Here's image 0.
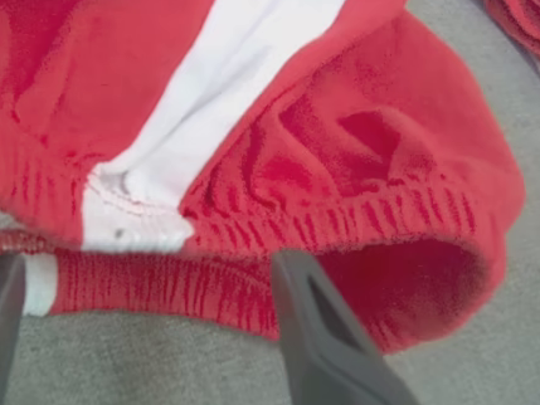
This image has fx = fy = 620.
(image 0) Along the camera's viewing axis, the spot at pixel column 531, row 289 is 22.7 cm out.
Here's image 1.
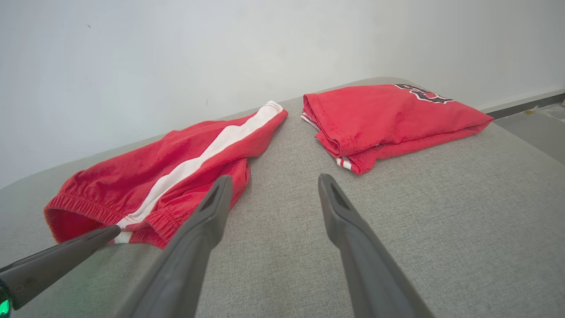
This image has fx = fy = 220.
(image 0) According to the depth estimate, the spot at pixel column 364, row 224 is 13.4 cm from the camera.
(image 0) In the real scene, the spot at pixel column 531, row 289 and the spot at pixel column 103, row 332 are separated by 15.8 cm, point to point.
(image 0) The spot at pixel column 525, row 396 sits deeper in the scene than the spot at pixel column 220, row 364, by 5.9 cm.
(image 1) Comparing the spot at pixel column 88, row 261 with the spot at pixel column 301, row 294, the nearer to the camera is the spot at pixel column 301, row 294.
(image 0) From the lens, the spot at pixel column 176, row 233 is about 12.0 cm away.
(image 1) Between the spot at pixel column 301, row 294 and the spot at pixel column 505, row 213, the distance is 20.0 cm.
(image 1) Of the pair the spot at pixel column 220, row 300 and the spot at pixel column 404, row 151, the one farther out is the spot at pixel column 404, row 151.
